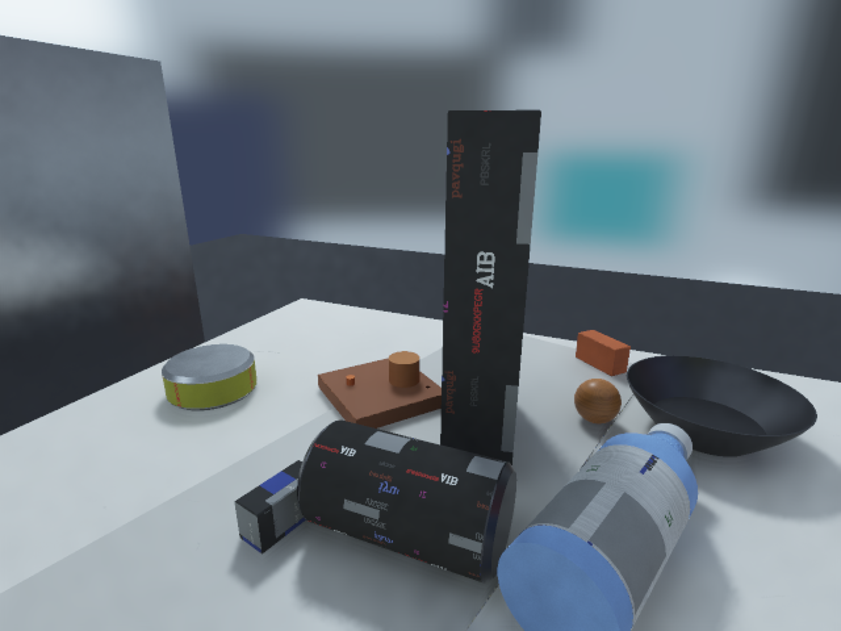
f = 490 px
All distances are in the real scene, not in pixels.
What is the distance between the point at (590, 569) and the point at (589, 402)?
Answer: 22 centimetres.
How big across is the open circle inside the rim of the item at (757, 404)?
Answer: 14 centimetres.
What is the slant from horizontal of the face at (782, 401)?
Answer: 55°.
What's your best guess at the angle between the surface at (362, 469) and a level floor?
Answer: 38°.
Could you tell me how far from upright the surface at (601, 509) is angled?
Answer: 86°.
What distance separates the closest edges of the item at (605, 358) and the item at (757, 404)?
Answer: 4 centimetres.
